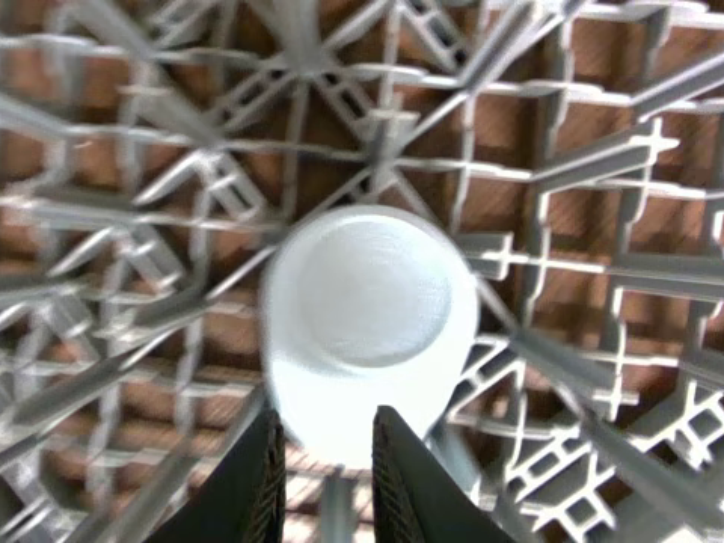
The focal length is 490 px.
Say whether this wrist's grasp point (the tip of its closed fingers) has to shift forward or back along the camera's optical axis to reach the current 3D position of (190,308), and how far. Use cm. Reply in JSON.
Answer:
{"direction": "forward", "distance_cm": 10.6}

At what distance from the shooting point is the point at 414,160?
22.5cm

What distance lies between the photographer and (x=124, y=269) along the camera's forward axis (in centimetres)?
22.2

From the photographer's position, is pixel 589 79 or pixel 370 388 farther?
pixel 589 79

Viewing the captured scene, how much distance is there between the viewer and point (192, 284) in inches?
8.79

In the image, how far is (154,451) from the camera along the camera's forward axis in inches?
9.25

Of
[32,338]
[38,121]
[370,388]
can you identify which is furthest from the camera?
[32,338]

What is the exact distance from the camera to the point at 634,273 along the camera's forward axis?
0.206 metres

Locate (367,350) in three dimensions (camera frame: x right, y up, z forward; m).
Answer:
(0.001, -0.022, 0.135)

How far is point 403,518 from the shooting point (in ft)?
0.222

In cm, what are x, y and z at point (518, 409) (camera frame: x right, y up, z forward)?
(7.0, -6.3, 23.0)

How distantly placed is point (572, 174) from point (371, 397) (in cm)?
12.1

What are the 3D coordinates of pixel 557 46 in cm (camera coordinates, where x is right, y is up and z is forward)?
(8.5, 9.9, 22.2)

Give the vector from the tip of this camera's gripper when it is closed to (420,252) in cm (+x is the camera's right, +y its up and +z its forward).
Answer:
(2.5, 4.0, 4.5)

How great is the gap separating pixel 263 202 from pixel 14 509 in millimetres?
196

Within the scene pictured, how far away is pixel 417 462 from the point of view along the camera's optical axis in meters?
0.070

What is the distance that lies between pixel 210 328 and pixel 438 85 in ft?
0.513

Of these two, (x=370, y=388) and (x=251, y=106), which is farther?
(x=251, y=106)

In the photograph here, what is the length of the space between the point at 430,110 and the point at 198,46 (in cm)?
11.2

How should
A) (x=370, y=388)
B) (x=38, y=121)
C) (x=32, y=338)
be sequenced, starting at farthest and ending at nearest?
(x=32, y=338)
(x=38, y=121)
(x=370, y=388)

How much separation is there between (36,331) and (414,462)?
22.0 centimetres

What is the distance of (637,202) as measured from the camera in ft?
0.711

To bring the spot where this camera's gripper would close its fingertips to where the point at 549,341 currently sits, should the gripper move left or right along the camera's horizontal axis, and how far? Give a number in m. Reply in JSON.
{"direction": "right", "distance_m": 0.083}

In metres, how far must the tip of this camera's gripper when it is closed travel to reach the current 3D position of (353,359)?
0.042

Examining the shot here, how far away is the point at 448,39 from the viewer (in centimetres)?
22.5

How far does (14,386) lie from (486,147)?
0.256 meters

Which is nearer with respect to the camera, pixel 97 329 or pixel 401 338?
pixel 401 338
